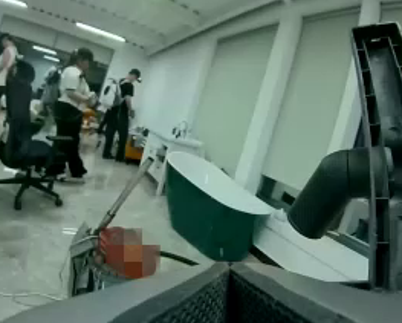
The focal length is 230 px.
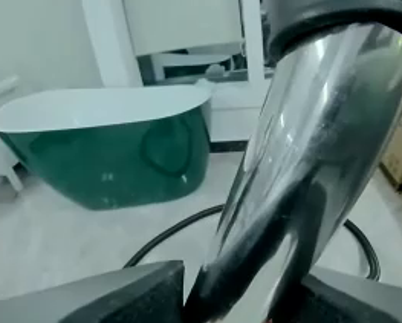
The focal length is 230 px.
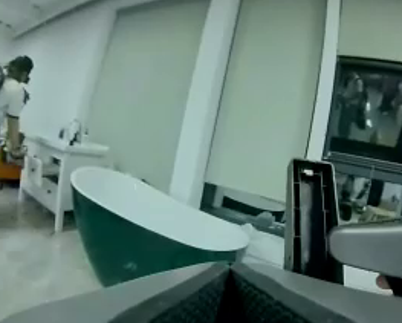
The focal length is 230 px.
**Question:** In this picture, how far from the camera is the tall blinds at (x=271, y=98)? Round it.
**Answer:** 1.7 m.

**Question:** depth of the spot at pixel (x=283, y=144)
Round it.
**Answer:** 1.6 m.

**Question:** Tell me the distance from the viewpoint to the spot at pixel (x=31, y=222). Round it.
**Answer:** 1.9 m.

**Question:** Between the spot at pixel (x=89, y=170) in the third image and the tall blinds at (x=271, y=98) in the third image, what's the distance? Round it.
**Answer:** 1.5 m.

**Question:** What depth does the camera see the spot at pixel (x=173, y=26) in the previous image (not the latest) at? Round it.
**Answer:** 1.4 m.

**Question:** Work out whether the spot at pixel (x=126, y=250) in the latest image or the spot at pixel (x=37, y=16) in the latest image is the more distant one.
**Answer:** The spot at pixel (x=37, y=16) in the latest image.

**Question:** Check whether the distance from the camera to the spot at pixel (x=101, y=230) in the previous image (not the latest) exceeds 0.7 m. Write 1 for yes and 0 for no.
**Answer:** 1

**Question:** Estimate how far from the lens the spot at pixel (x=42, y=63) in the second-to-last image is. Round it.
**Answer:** 1.6 m.

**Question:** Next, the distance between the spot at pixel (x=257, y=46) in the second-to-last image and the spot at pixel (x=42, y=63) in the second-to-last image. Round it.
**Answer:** 1.7 m.

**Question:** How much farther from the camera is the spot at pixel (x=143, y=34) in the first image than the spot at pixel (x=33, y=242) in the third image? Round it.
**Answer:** 3.3 m.

